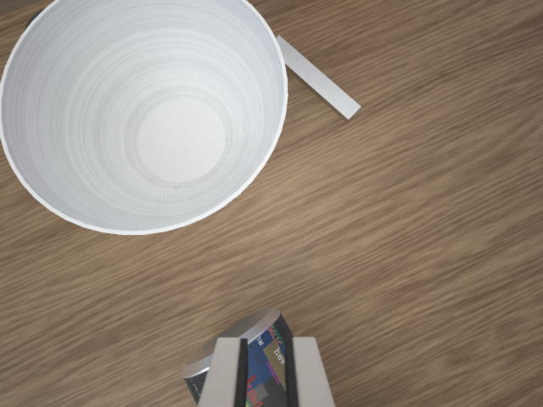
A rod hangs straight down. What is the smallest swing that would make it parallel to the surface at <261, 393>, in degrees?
77°
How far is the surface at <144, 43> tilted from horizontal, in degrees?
57°
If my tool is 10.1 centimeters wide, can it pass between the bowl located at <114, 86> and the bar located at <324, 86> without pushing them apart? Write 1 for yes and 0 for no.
0
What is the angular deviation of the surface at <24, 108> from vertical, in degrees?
19°
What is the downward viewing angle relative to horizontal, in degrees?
80°
